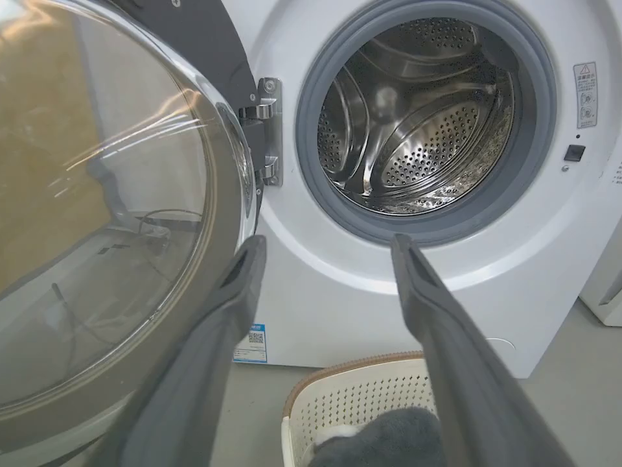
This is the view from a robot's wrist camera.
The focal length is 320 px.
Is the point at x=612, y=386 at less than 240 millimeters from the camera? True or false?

false

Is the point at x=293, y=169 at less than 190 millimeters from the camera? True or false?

false

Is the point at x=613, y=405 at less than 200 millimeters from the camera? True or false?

false

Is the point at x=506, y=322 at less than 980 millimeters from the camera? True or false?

true

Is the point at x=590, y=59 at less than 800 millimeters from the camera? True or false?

true

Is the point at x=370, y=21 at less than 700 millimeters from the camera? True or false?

true

